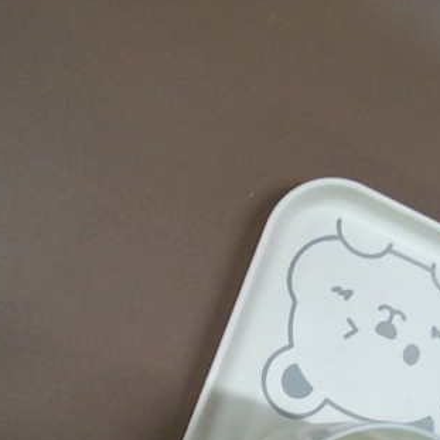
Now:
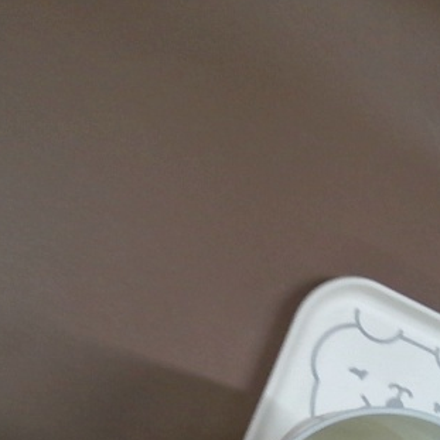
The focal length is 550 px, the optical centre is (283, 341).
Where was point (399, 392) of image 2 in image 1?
[391, 314]
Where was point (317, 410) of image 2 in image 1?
[296, 337]
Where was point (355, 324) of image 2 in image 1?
[337, 236]
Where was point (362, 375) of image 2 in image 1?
[347, 295]
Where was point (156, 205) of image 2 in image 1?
[92, 96]
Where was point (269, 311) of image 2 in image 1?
[234, 223]
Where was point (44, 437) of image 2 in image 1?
out of view
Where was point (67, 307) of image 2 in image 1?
out of view
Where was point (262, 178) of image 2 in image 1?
[220, 65]
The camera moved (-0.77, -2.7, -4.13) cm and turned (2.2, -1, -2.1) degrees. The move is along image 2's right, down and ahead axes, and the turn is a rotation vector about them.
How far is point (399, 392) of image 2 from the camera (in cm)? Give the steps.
Same point in image 1: (391, 314)
Lens distortion: small
Without the rotation = (391, 314) rotated by (-2.2, 1, 2.1) degrees = (401, 339)
Parallax in y = 339 - 392 = -53 px
Pixels from centre = 339 - 341 = -2 px
Depth = (focal length * move down - pixels from centre * move ahead) / parallax = (550 * (-2.7) - (-2) * (-4.13)) / (-53) = (-1485 - 8.26) / (-53) = -1493.26 / (-53) = 28.2 cm
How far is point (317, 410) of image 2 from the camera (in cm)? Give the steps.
Same point in image 1: (296, 337)
Lens distortion: small
Without the rotation = (296, 337) rotated by (-2.2, 1, 2.1) degrees = (305, 359)
Parallax in y = 359 - 410 = -51 px
Pixels from centre = 359 - 341 = 18 px
Depth = (focal length * move down - pixels from centre * move ahead) / parallax = (550 * (-2.7) - 18 * (-4.13)) / (-51) = (-1485 - (-74.34)) / (-51) = -1410.66 / (-51) = 27.7 cm
